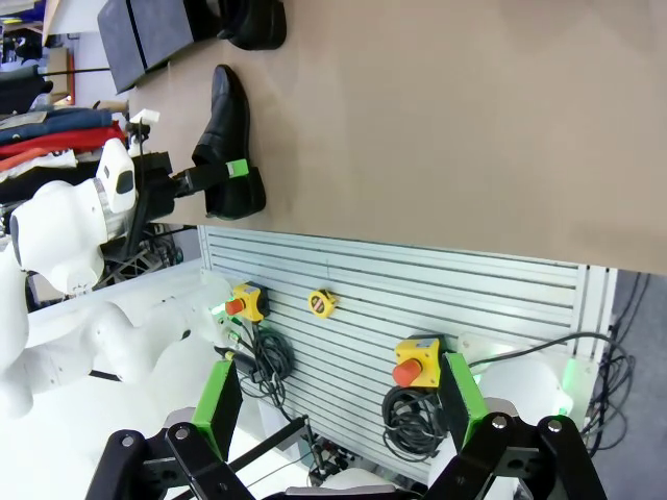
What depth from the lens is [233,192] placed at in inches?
23.05

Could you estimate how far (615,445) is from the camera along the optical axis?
3.389ft

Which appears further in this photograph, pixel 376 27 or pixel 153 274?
pixel 153 274

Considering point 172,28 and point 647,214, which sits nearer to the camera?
point 647,214

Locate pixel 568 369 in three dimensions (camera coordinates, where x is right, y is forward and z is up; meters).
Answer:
(0.359, 0.486, -0.173)

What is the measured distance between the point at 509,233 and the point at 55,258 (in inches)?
21.42

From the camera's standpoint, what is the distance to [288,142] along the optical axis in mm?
566

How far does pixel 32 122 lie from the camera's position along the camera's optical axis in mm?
1324

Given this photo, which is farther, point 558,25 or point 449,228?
point 449,228

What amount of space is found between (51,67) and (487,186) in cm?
618.2

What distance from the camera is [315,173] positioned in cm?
54.7

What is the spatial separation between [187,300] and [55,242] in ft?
1.93

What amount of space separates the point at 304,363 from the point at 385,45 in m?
0.75

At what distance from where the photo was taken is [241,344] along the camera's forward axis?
3.336ft

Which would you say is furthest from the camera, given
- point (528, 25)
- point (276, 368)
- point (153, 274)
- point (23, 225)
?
point (153, 274)

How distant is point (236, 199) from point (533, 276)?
1.560 ft

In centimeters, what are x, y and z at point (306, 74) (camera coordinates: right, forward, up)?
(-4.0, 50.6, 26.4)

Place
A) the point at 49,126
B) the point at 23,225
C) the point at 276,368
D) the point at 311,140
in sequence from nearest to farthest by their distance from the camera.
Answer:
1. the point at 23,225
2. the point at 311,140
3. the point at 276,368
4. the point at 49,126

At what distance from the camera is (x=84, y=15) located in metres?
2.57

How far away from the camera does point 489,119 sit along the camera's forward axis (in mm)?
365

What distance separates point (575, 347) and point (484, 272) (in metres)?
0.19

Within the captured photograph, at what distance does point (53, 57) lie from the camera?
392.8 centimetres

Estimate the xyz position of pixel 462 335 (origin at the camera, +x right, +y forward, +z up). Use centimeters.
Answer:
(21.7, 60.9, -13.5)
